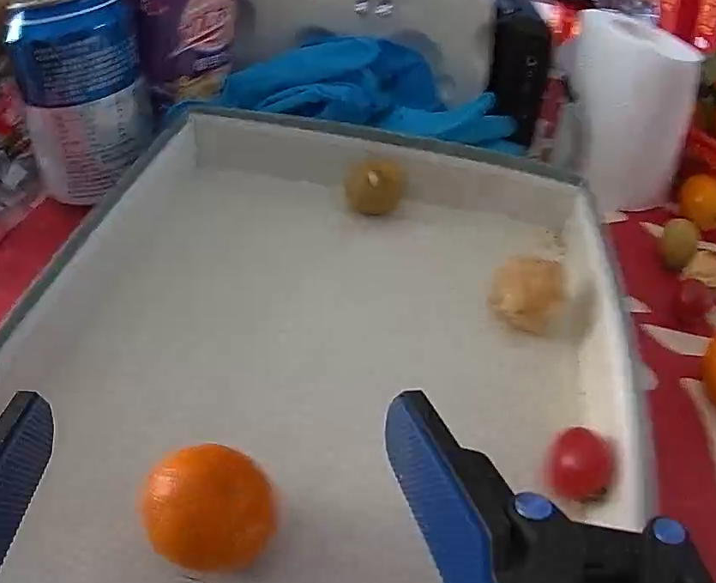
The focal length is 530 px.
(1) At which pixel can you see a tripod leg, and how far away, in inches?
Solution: No tripod leg in view.
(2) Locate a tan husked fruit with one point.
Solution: (528,294)
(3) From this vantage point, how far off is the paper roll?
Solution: 10 inches.
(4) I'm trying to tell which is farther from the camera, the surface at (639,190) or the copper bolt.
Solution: Not in the image.
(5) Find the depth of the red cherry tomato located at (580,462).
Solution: 6 inches.
